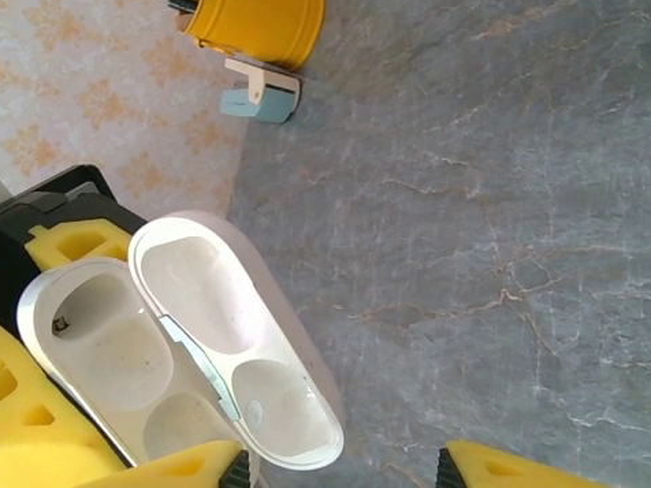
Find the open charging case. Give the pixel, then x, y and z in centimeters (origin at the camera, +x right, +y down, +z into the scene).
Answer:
[186,338], at (-2.8, 1.9, 10.9)

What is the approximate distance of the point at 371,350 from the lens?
38.2 cm

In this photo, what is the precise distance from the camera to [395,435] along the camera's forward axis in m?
0.346

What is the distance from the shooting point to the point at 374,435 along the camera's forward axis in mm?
364

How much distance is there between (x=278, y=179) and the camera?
0.559 meters

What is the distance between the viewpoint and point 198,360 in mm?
111

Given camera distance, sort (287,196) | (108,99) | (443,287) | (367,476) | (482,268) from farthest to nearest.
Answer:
(108,99) → (287,196) → (367,476) → (443,287) → (482,268)

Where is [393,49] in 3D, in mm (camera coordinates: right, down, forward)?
(53, -150, 417)

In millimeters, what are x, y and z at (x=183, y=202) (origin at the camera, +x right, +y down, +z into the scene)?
(-188, -54, 722)

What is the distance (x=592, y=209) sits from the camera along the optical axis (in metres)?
0.253

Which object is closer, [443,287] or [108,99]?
[443,287]

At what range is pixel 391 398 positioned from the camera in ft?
1.164

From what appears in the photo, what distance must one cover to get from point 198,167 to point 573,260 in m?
0.557

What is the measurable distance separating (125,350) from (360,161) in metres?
0.339

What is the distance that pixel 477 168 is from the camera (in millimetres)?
321

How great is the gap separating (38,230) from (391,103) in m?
0.311

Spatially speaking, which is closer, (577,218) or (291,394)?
(291,394)

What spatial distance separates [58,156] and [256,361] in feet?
2.038
